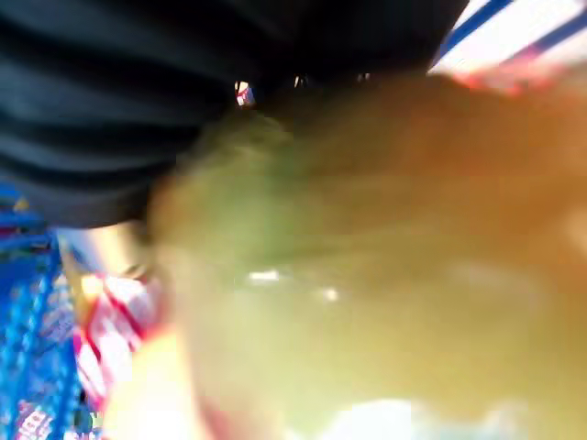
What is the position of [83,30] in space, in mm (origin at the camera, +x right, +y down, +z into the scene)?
(-44, -46, 65)

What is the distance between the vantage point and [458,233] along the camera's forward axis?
3.80 inches

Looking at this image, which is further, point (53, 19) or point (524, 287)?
point (524, 287)

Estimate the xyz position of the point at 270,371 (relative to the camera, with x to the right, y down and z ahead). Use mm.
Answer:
(-3, 46, 97)

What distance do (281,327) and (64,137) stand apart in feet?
0.286

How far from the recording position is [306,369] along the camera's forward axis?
0.308ft

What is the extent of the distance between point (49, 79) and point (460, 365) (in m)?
0.133

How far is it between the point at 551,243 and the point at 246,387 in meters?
0.110

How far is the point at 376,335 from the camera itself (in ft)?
0.301

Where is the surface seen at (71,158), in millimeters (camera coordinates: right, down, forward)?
(-62, -23, 87)

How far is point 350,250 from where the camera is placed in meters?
0.099

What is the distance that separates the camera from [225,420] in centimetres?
9.9

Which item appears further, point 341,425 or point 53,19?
point 341,425

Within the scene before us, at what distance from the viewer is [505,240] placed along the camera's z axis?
9.5 centimetres

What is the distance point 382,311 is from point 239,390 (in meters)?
0.055

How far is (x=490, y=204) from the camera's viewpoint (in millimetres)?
98

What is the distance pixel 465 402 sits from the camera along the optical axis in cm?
8.4

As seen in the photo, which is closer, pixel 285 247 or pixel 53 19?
pixel 53 19

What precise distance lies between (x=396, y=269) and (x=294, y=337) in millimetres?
41

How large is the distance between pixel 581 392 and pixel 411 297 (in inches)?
1.92

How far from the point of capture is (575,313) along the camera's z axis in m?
0.083
